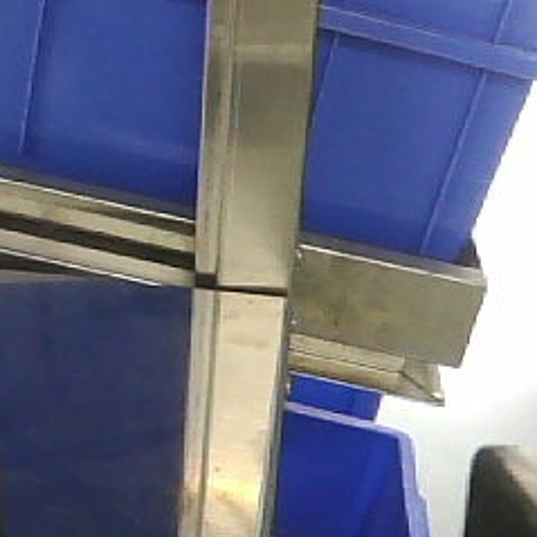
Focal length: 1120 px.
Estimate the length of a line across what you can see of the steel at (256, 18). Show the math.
Actual size ≈ 6.1 cm
Edge pixels: (210, 16), (315, 21)
Size in pixels = sqrt((315 - 210)^2 + (21 - 16)^2) = 105 px
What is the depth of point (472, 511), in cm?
11.8
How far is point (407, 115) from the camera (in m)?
0.76
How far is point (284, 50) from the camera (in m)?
0.65
